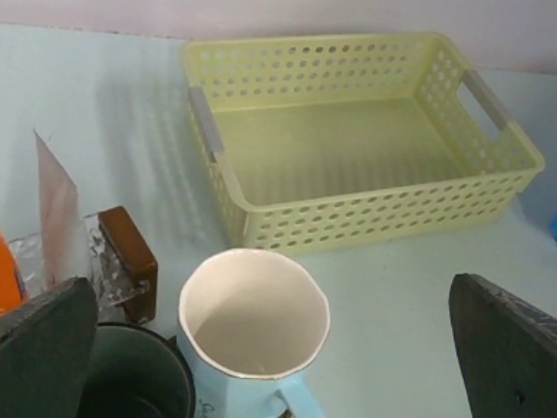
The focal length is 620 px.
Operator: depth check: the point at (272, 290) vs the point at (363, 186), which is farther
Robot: the point at (363, 186)
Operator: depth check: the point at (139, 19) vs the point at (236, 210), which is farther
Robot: the point at (139, 19)
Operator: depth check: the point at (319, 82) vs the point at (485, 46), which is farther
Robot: the point at (485, 46)
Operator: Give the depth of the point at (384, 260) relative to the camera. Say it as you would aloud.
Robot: five hundred fifty-six millimetres
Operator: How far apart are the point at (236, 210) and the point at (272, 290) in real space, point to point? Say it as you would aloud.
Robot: one hundred thirty-four millimetres
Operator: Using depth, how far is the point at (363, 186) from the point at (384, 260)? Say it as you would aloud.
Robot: eighty-eight millimetres
